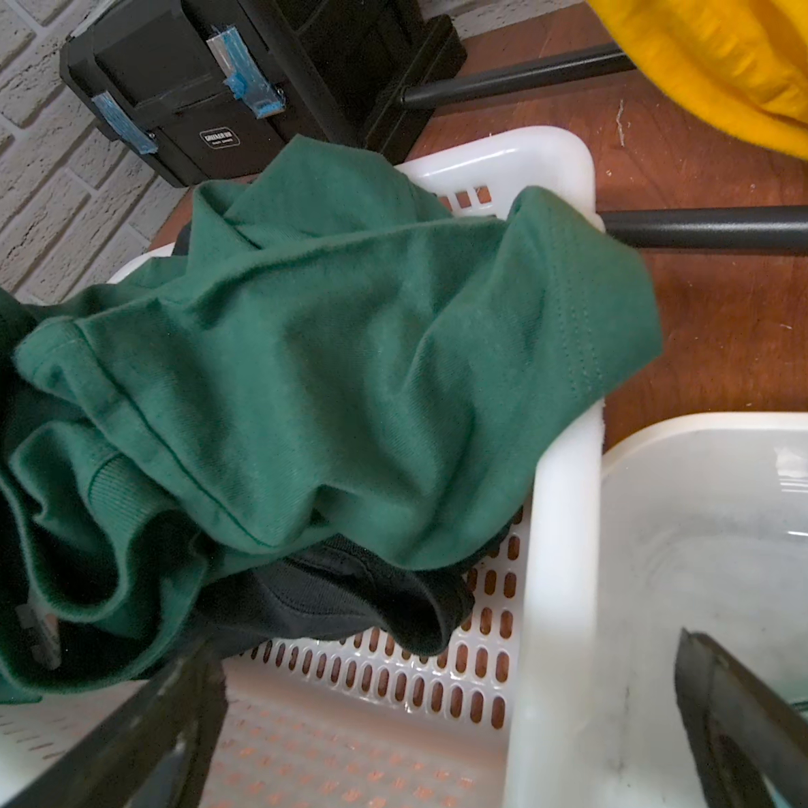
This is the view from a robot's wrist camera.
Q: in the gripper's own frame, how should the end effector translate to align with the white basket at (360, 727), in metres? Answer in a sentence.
Translate 0.042 m to the left and 0.121 m down.
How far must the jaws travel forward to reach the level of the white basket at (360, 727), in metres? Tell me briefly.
0.057 m ahead.
